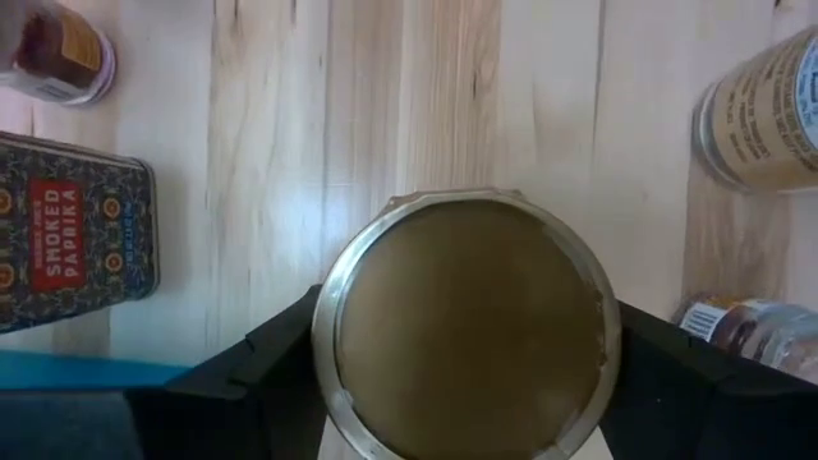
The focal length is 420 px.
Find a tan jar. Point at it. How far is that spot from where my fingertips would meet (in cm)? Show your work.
Where the fingertips would meet: pixel (451, 306), depth ≈ 11.0 cm
Tan jar: pixel (467, 325), depth ≈ 8.0 cm
Forward = object depth − fingertip depth = 8.0 − 11.0 = -3.0 cm
Right of the fingertips ≈ 0.0 cm
Down from the fingertips ≈ -0.1 cm
Total distance = √(forward² + right² + down²) = √((-3.0)² + 0.0² + (-0.1)²) = 3.0 cm
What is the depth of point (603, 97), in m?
0.19
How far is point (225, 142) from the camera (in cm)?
19.4
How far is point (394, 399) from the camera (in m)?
0.08
